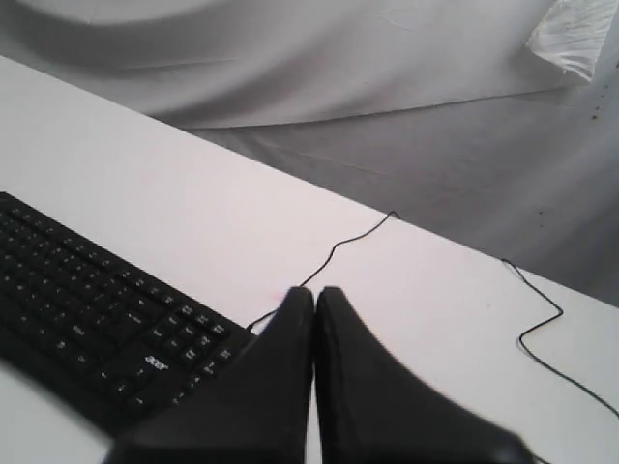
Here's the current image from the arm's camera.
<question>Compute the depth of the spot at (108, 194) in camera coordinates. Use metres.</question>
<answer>0.66</answer>
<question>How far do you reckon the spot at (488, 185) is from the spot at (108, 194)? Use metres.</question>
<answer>0.89</answer>
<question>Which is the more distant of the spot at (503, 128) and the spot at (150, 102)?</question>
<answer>spot at (150, 102)</answer>
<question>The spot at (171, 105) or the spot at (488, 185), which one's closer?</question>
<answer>spot at (488, 185)</answer>
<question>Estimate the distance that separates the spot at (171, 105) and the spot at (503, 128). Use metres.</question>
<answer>0.97</answer>
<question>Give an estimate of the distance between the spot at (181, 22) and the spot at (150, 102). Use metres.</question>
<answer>0.29</answer>
